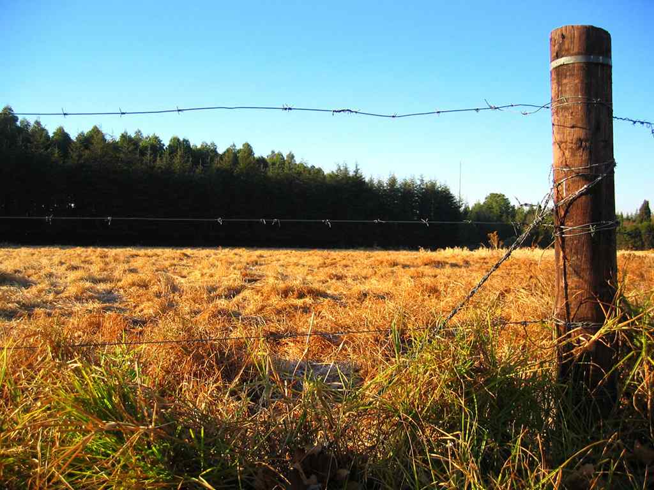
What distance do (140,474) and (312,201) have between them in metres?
31.3

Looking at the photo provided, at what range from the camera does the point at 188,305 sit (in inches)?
216

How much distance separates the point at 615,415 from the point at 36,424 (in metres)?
2.52

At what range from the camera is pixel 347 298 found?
20.9ft

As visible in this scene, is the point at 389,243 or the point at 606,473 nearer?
the point at 606,473

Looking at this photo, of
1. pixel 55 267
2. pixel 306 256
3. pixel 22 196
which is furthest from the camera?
pixel 22 196

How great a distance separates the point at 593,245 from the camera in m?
2.32

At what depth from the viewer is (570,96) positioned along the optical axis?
7.72 feet

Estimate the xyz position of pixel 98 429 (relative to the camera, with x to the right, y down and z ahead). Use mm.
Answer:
(-819, 659, 1659)

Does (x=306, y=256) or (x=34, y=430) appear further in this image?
(x=306, y=256)

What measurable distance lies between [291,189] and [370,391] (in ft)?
99.3

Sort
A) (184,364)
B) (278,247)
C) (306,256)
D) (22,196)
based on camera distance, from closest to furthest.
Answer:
(184,364), (306,256), (22,196), (278,247)

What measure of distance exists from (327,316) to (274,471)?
2822 mm

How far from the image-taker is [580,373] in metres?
2.31

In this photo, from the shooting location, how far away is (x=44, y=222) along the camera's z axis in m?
21.5

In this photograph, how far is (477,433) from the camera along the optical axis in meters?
2.06

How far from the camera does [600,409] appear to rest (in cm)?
226

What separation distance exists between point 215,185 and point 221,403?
27296 mm

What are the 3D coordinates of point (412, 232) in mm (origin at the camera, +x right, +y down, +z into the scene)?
(5458, -797, 29703)

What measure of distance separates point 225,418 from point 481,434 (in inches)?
44.8

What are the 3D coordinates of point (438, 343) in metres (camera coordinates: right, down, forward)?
(0.57, 0.51, 2.38)

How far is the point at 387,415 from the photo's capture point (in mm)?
2133
